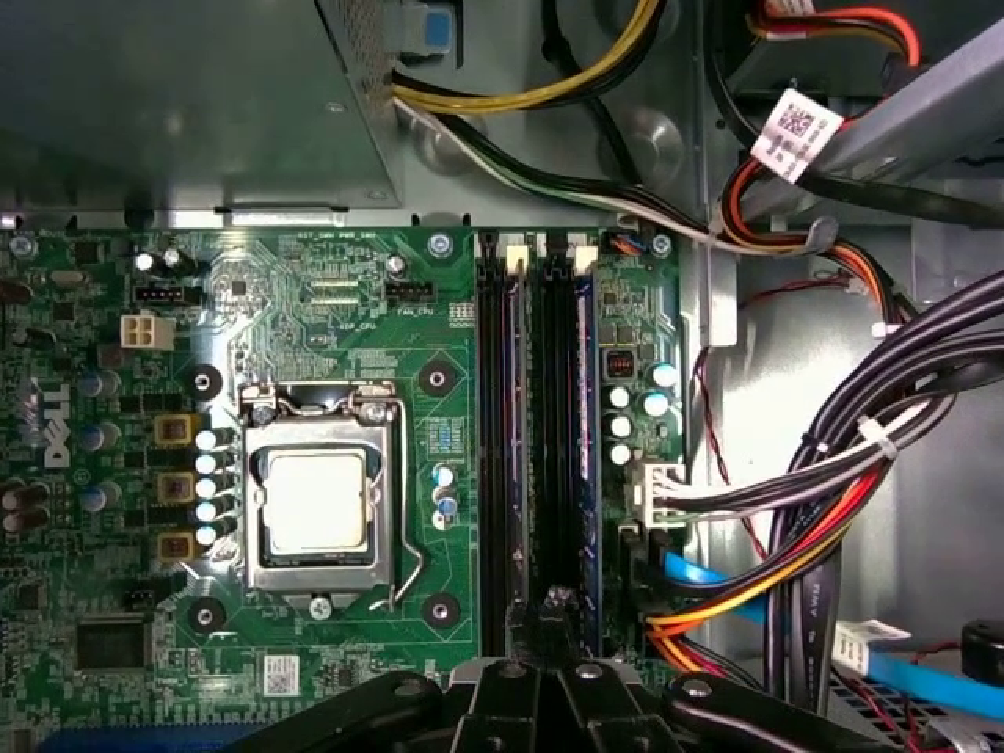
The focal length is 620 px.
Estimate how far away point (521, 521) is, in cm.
19.8
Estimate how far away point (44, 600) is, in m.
0.195
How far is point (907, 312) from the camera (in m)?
0.171
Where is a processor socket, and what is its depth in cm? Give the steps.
Location: (316, 505)
Edges: (314, 451), (314, 554)
Apparent span = 554 - 451 = 103 px
True span: about 3.2 cm
Depth = focal length * true span / apparent span = 620 * 3.2 / 103 = 19.3 cm
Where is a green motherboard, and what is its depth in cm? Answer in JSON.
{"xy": [316, 314], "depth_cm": 20.0}
